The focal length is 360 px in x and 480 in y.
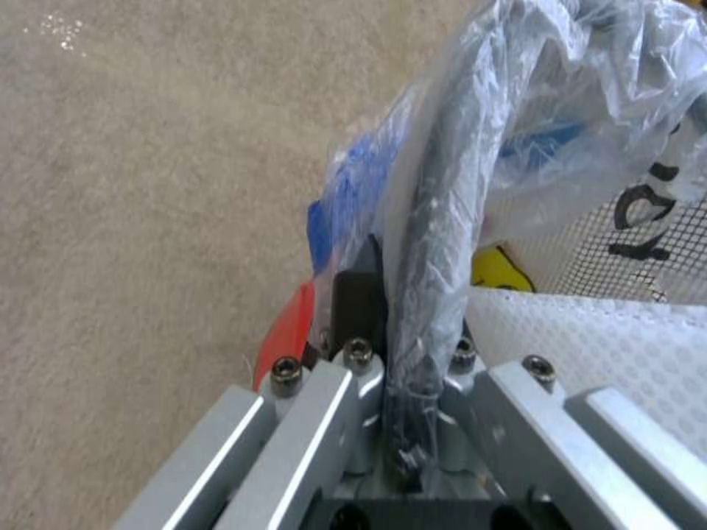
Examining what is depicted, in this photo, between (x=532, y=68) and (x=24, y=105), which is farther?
(x=24, y=105)

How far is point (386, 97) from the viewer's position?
0.56 meters

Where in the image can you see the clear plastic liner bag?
(515, 96)

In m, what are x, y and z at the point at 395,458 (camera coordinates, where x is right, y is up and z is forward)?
(0.012, -0.039, 0.096)

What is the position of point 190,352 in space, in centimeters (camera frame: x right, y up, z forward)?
(-15.1, -6.2, 33.4)

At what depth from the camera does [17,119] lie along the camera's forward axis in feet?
1.08

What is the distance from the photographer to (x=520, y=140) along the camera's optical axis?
0.12 meters

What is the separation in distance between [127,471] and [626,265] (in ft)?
1.19

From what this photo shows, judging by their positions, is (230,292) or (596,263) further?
(230,292)

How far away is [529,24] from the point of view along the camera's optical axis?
10.1 cm

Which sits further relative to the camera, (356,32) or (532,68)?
(356,32)

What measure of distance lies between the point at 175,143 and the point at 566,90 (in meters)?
0.38

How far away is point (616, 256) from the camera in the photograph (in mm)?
183

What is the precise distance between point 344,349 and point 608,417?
6.2 cm

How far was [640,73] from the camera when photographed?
0.11 meters

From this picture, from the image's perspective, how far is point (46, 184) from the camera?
0.33 meters

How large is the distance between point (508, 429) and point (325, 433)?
4.0cm

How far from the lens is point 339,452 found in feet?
0.27
